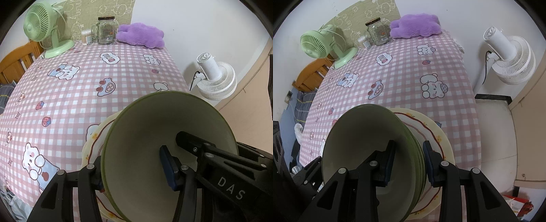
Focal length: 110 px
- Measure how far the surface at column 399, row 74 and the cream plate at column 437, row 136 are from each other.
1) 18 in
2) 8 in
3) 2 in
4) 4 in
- 2
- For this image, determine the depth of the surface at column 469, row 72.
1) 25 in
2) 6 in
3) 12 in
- 1
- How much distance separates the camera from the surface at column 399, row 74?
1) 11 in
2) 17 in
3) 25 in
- 1
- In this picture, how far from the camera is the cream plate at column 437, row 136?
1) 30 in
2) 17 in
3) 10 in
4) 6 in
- 4
